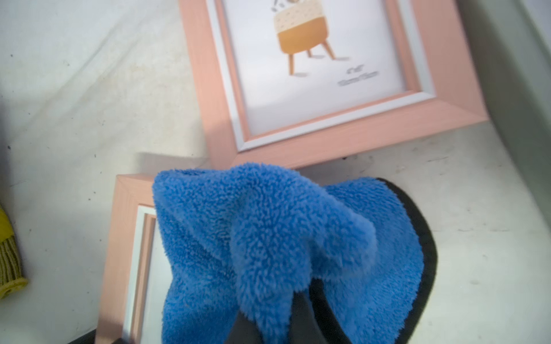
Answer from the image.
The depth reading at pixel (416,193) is 11.4 cm.
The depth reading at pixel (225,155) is 11.5 cm.
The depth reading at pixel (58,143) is 16.4 cm.
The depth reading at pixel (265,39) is 12.3 cm.
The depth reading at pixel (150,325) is 14.5 cm.
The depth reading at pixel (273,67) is 12.1 cm.
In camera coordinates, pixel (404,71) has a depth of 10.6 cm.
